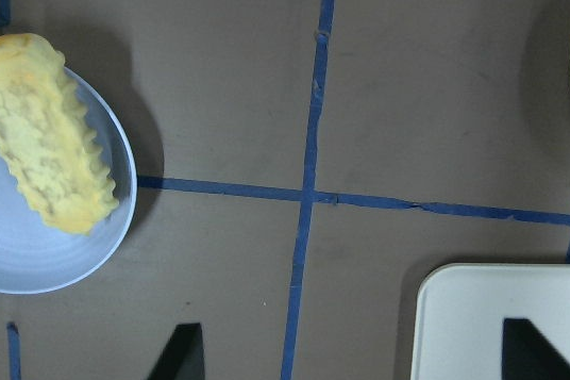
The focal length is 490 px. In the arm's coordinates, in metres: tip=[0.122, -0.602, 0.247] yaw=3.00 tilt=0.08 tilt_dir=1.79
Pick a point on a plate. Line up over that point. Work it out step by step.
Plate: at (23, 261)
Spot straight below the gripper: (319, 168)
Offset right in the picture ≈ -0.249 m
Offset up in the picture ≈ -0.072 m
Picture right, in the arm's axes = (cos(yaw), sin(yaw)) = (cos(3.00), sin(3.00)) = (-0.990, 0.141)
Picture up, in the arm's axes = (-sin(yaw), cos(yaw)) = (-0.141, -0.990)
Move = offset right · picture right + offset up · picture up = -0.249 · (-0.990, 0.141) + (-0.072) · (-0.141, -0.990) = (0.257, 0.036) m
New position = tip + move = (0.122, -0.602) + (0.257, 0.036) = (0.379, -0.566) m
Distance to move = √(0.257² + 0.036²) = 0.260 m
Lined up before moving (within 0.02 m)? 0.260 ≥ 0.02, so no
